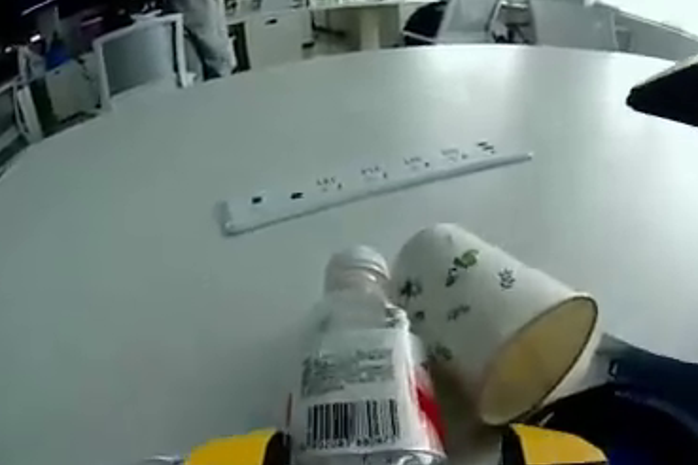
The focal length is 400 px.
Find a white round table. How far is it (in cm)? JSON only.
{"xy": [97, 292], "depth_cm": 23.8}
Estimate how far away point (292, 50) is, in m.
2.632
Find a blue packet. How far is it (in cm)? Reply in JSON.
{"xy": [687, 377], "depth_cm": 15.0}
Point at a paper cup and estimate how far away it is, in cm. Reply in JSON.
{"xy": [494, 324], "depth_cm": 13.3}
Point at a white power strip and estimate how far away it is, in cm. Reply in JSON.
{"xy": [371, 174], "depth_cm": 34.2}
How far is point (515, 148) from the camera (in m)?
0.387
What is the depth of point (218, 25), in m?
2.025
